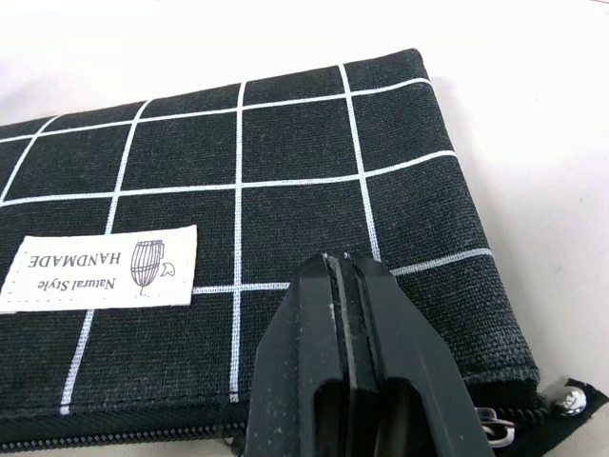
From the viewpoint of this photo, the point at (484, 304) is 8.9 centimeters away.
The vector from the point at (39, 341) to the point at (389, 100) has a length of 13.6 centimeters.
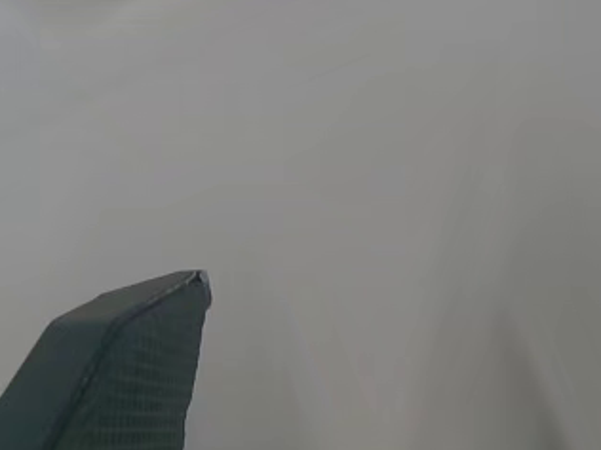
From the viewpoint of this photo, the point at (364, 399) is 15.7 centimeters away.
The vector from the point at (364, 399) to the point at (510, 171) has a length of 6.9 centimeters.
